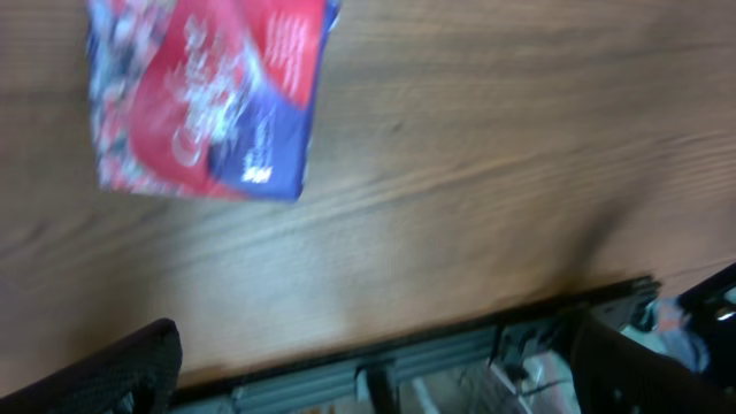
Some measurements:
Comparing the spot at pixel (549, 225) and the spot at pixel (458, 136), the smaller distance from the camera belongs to the spot at pixel (458, 136).
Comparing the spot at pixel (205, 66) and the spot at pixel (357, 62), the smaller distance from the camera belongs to the spot at pixel (205, 66).
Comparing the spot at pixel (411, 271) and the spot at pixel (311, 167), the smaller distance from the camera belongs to the spot at pixel (311, 167).
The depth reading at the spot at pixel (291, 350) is 39.3 cm.
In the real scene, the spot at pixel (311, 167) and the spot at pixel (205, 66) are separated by 12.2 cm, point to point.
